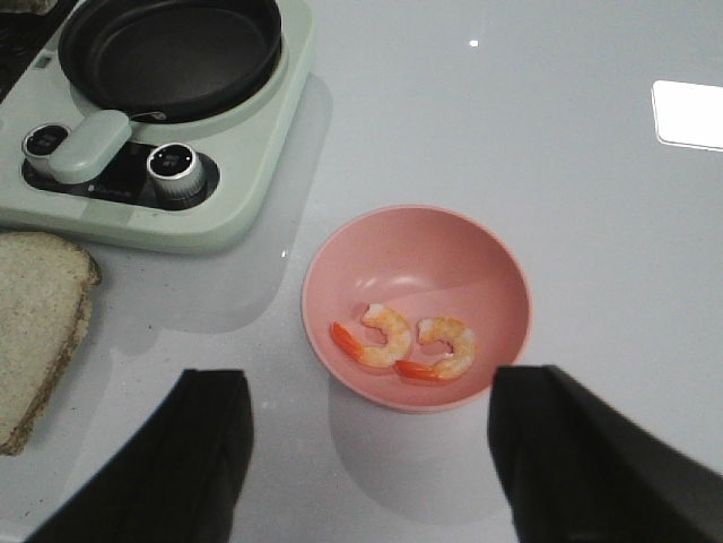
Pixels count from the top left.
Query: Which is the more faraway one, point (456,123) or point (155,161)?
[A] point (155,161)
[B] point (456,123)
Result: [B]
Query: Which is the more faraway one, point (582,309) or point (164,464)?
[A] point (164,464)
[B] point (582,309)
Result: [B]
Query: Please tell me the depth of point (137,60) as seen from the camera.
[A] 264 mm
[B] 439 mm
Result: [B]
Query: Report the depth value at point (128,304).
[A] 394 mm
[B] 227 mm
Result: [A]
Query: Where along the depth axis is point (149,101), counting from the camera?
[A] 761 mm
[B] 411 mm
Result: [B]
Query: What's the distance between point (149,101) and point (137,60)?
[A] 185 mm
[B] 98 mm
[C] 52 mm
Result: [C]
